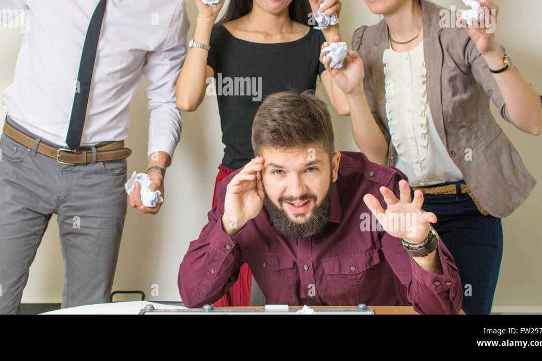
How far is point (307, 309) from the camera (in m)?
1.440
